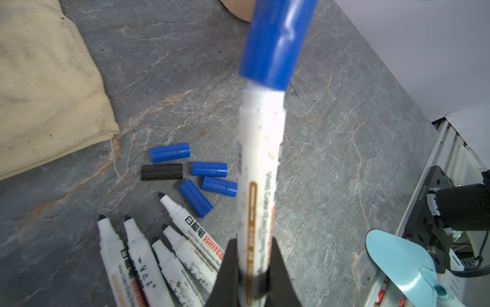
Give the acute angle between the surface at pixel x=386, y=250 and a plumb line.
72°.
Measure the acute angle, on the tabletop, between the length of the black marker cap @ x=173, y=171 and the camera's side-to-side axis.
5°.
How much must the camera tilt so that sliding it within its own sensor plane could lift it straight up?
60°.
